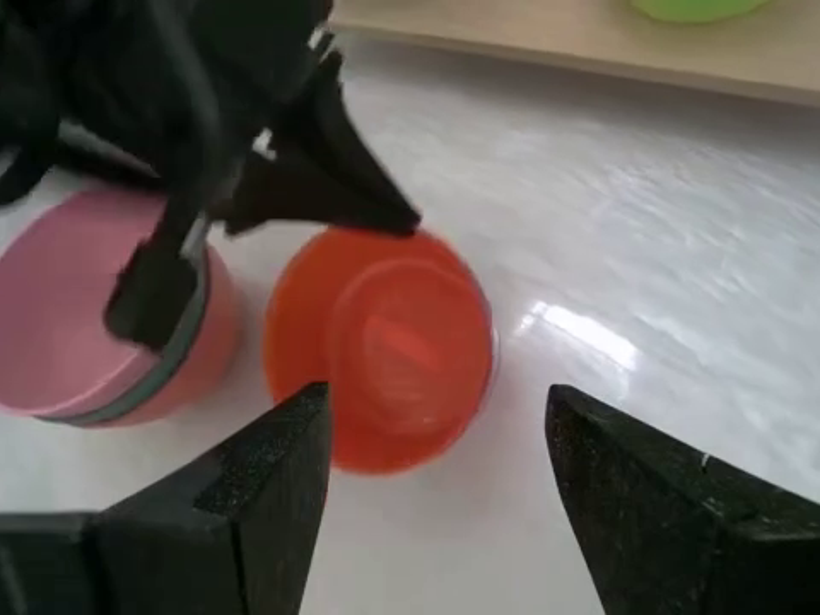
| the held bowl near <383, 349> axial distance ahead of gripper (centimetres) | 19.8 |
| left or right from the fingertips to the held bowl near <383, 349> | left |
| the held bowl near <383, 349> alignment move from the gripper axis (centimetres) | left by 1.4, down by 7.9 |
